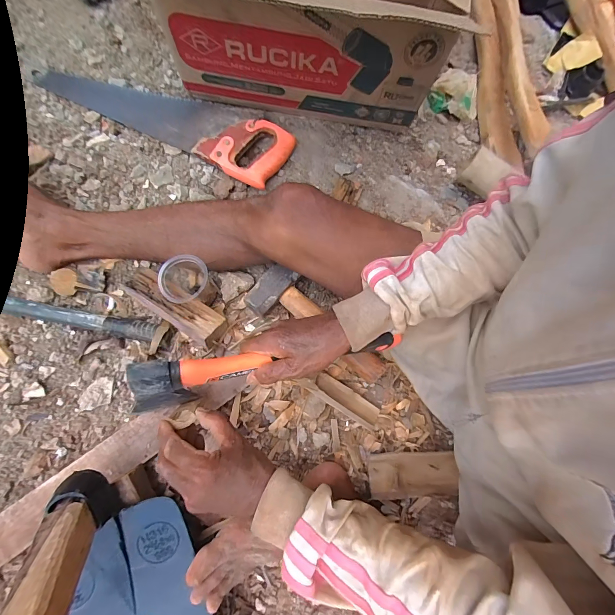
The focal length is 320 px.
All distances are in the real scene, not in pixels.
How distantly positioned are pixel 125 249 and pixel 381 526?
503mm

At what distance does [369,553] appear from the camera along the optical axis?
0.289 metres

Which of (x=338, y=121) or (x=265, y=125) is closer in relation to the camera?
(x=265, y=125)

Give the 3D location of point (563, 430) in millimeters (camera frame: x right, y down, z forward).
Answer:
(162, 78, 205)

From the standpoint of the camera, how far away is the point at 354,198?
0.594 metres

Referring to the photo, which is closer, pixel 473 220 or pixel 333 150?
pixel 473 220

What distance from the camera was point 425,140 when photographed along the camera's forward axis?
2.118 ft

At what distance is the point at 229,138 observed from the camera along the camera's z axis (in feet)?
1.815

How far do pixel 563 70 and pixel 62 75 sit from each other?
100.9cm

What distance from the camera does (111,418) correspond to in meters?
0.482

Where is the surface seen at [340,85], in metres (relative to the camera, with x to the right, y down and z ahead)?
(0.054, -0.356, 0.521)

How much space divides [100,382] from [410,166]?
66.0 centimetres

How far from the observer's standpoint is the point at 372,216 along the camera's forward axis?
44.6 cm

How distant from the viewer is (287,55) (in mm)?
474

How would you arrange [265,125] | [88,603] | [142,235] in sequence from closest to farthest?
[88,603], [142,235], [265,125]

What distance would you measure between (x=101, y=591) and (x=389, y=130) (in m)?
0.812

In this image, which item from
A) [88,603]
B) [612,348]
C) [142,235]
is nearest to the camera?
[612,348]

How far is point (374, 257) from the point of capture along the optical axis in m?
0.431

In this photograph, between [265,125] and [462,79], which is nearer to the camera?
[265,125]

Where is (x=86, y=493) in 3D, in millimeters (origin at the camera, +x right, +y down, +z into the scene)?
(-241, 203, 354)

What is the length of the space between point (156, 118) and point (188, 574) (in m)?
0.673

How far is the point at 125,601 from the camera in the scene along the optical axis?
37.0cm

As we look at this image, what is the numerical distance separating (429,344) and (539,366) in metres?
0.224
